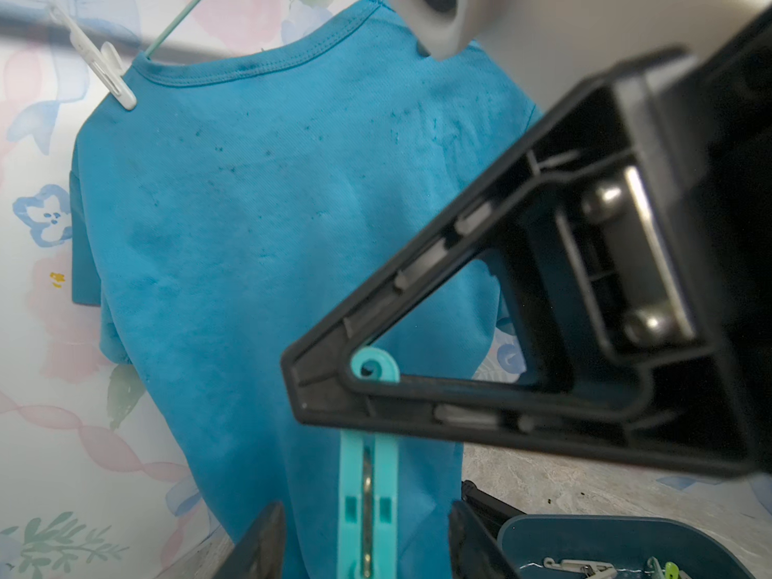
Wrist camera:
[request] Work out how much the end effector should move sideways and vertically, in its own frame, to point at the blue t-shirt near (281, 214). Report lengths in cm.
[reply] 7.1 left, 2.8 up
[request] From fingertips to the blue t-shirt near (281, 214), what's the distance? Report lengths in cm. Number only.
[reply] 24.5
